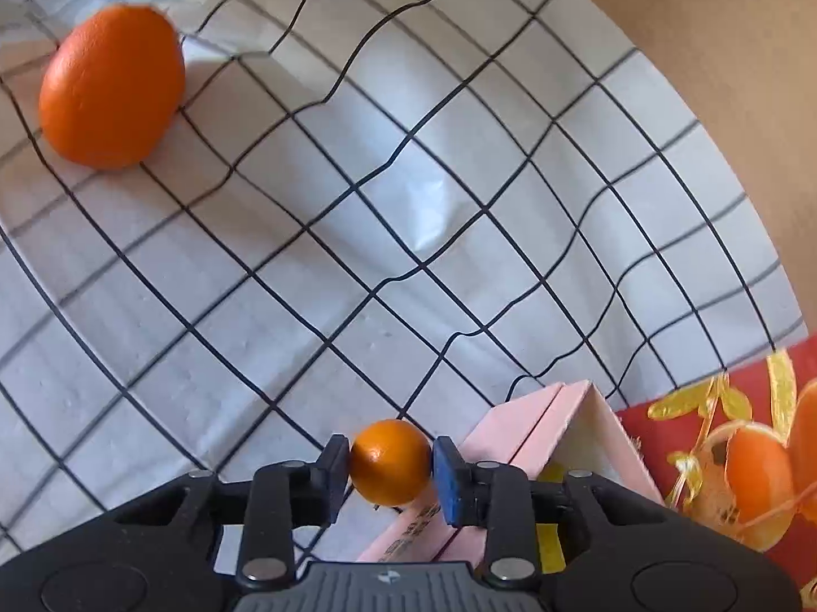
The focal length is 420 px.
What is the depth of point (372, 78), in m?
0.164
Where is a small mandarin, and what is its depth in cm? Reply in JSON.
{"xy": [388, 456], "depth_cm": 12.4}
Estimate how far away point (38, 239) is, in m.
0.152
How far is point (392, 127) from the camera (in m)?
0.170
